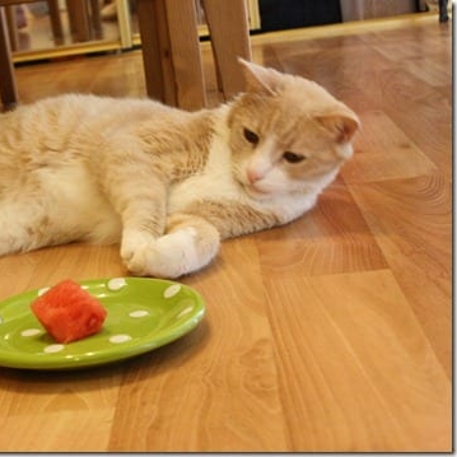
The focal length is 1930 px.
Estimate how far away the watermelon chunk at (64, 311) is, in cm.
125.2
